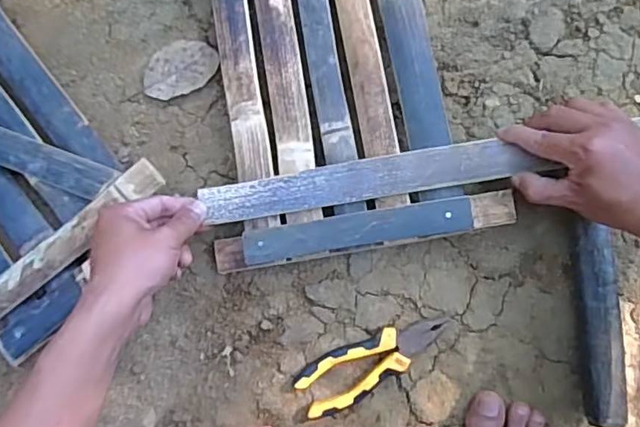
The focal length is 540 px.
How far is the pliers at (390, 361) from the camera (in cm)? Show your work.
Opposite edges: (299, 391), (434, 320)
True size across the line of sight: about 14.2 cm
Size in the image = sqrt((434 - 299)^2 + (391 - 320)^2) = 153 px
Depth = focal length * true size / size in the image = 540 * 14.2 / 153 = 50.1 cm
